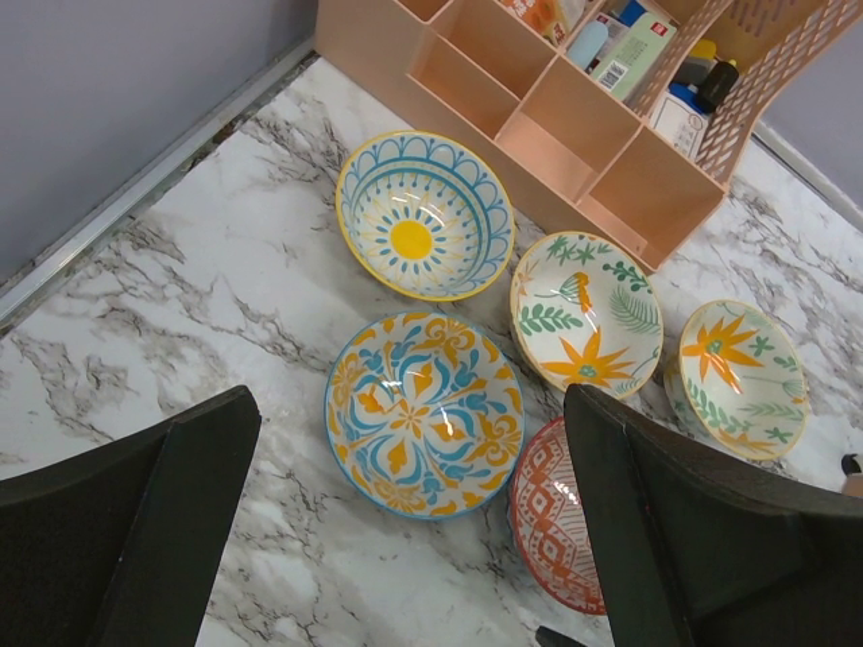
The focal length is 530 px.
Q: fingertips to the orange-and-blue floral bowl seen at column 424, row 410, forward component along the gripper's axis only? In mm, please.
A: 104 millimetres.
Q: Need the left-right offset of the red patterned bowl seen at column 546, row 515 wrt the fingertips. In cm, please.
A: Right by 8.2 centimetres.
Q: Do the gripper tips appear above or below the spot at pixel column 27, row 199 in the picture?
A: Below.
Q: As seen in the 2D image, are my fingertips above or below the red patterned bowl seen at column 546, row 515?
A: Above.
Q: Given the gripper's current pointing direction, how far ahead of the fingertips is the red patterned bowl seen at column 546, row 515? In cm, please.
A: 5.1 centimetres.
